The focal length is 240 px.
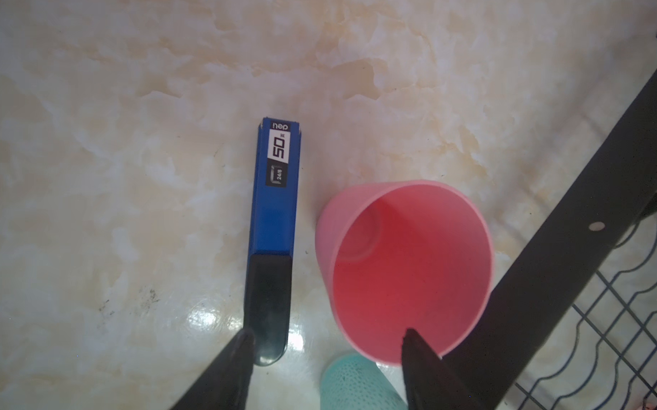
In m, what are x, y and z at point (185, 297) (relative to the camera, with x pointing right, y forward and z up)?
(-0.111, 0.185, -0.067)

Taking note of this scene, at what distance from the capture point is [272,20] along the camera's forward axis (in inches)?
7.00

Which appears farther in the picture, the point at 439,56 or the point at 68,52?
the point at 439,56

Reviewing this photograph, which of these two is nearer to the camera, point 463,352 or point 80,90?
point 80,90

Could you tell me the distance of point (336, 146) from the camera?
0.197 m

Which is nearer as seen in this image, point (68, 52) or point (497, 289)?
point (68, 52)

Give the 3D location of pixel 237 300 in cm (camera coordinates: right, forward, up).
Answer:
(-7.4, 19.3, -7.2)

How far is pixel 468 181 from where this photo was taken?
0.735ft

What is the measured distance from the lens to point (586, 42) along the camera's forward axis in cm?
23.3

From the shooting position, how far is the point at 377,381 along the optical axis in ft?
0.621

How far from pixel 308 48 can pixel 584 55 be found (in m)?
0.266

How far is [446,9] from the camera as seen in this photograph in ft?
0.667

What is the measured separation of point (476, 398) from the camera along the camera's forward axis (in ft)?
0.558

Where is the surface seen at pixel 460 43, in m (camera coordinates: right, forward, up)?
(0.113, 0.209, 0.130)

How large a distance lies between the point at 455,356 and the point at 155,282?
242 mm

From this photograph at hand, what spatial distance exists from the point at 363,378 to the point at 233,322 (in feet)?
0.369

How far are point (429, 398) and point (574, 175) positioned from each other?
0.962 feet

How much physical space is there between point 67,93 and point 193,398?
0.674 ft

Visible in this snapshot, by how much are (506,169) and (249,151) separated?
0.234m

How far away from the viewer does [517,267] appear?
0.202 m

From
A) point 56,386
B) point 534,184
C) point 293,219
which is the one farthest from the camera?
point 534,184

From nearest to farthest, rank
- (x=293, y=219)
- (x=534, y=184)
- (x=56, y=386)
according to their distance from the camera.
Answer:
(x=293, y=219) → (x=56, y=386) → (x=534, y=184)

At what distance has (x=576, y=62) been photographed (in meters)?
0.233
